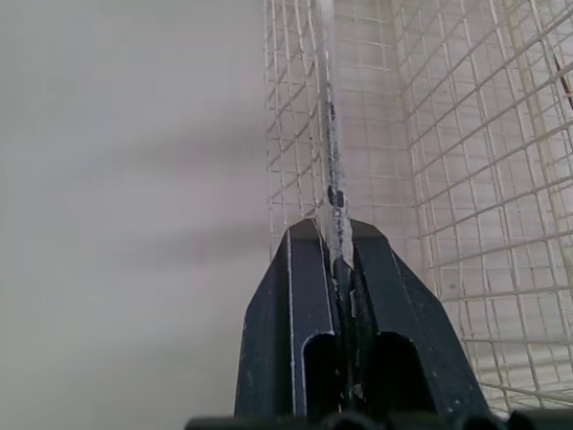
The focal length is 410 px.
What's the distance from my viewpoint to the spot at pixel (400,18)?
Roughly 21.8 cm.
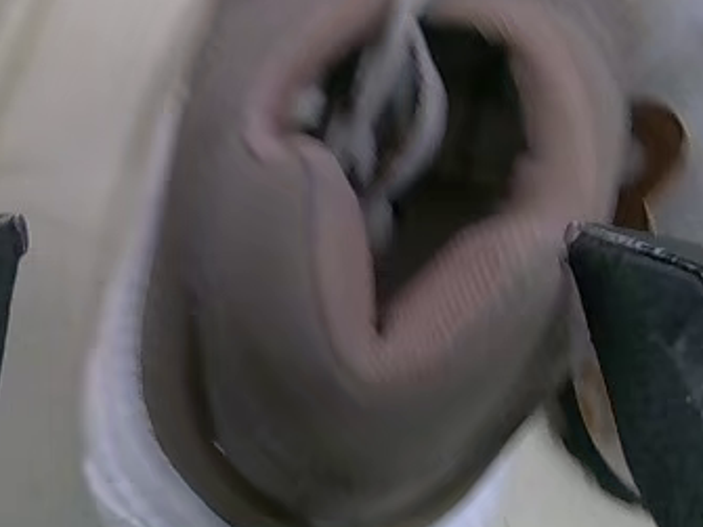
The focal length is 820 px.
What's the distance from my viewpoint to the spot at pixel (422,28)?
Roughly 10.3 cm.
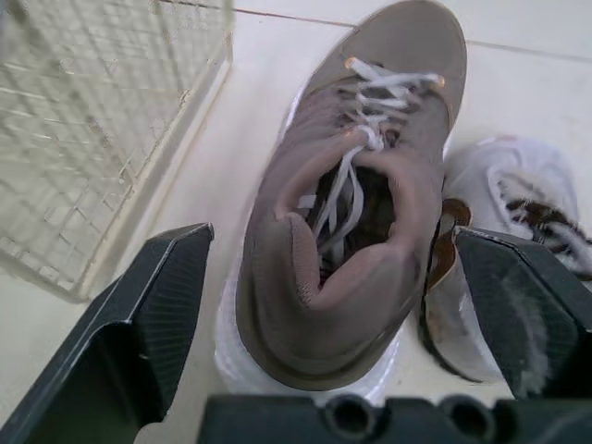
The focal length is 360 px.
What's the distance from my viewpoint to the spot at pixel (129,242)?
Roughly 19.6 cm.
